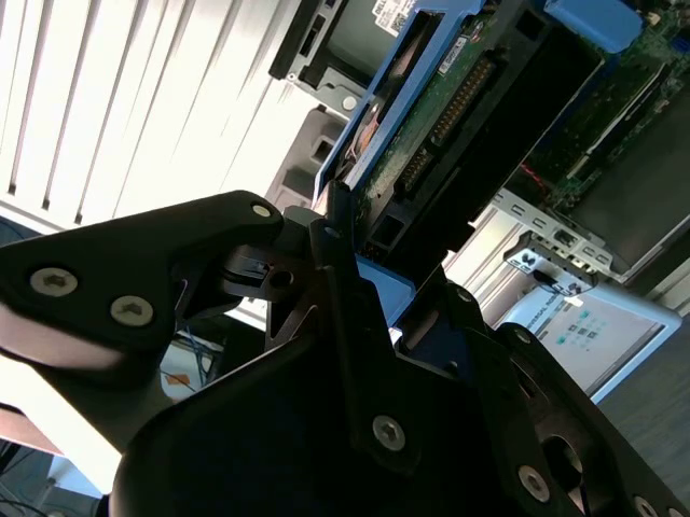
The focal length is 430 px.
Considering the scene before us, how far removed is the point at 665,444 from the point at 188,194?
254.4 centimetres

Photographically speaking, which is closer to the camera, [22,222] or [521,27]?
[521,27]

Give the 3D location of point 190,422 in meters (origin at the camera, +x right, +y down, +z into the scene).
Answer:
(-0.023, 0.025, 0.063)

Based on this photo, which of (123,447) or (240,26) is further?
(240,26)

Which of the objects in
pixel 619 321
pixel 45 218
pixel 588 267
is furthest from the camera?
pixel 619 321

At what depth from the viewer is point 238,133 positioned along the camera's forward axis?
1.553ft

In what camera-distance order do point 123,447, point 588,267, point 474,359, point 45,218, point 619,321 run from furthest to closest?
point 619,321
point 45,218
point 588,267
point 474,359
point 123,447

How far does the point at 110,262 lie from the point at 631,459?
0.371 feet

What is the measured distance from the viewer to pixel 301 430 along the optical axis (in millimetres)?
69

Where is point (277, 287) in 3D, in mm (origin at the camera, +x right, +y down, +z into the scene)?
(-18, 8, 117)

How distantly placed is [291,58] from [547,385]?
9.94 inches

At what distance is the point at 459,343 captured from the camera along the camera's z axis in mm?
105

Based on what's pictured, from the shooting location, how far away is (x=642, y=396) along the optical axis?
190.8 centimetres

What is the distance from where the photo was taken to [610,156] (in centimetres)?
46.0

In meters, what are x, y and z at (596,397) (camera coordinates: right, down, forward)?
(0.387, 0.218, 0.646)

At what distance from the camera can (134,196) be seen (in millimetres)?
516

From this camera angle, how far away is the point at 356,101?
0.289 metres

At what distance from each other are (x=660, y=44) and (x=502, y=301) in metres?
0.331

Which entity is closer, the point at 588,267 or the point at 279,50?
the point at 279,50

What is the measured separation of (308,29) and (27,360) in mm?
263

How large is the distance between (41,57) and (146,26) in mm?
120

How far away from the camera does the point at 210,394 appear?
69mm

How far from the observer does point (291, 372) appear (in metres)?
0.079
